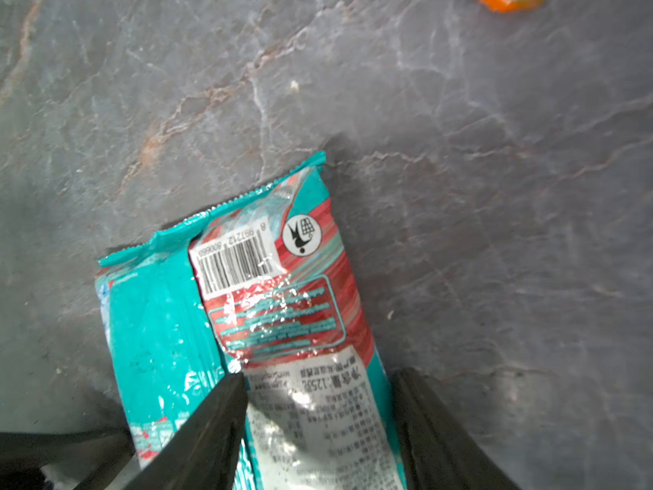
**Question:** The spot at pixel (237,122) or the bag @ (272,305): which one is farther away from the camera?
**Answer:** the spot at pixel (237,122)

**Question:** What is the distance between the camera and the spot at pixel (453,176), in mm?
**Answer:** 89 millimeters

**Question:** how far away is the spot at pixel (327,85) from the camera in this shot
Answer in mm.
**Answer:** 98 millimeters

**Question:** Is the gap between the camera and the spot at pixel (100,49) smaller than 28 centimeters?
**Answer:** yes

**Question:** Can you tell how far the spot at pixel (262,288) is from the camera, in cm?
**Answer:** 8.9 centimeters

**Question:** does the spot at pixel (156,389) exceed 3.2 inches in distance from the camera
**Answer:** yes

